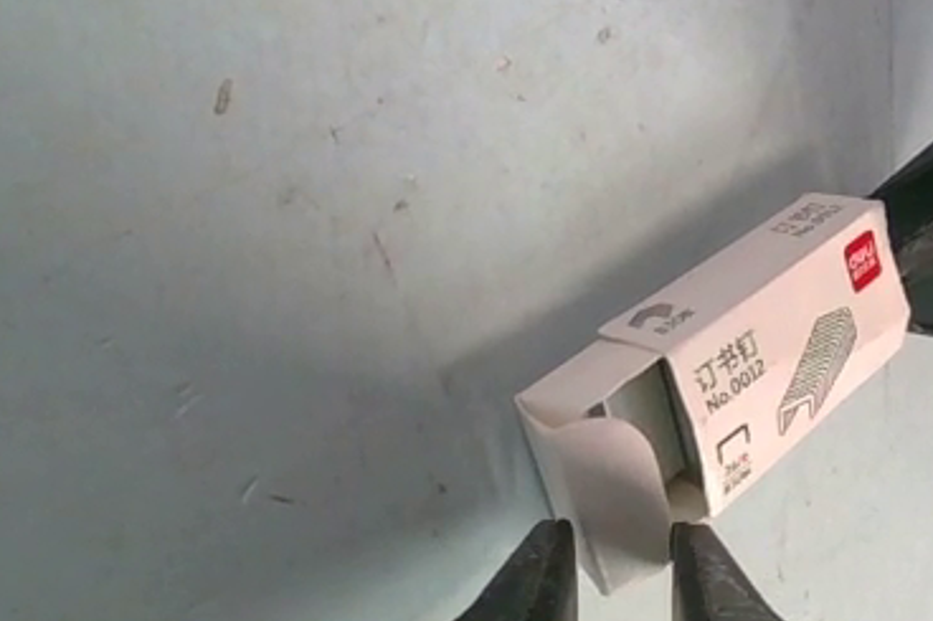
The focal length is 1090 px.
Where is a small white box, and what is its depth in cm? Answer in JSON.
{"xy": [711, 376], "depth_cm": 15.6}
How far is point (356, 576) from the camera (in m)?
0.140
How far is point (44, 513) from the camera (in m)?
0.112
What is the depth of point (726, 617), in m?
0.106
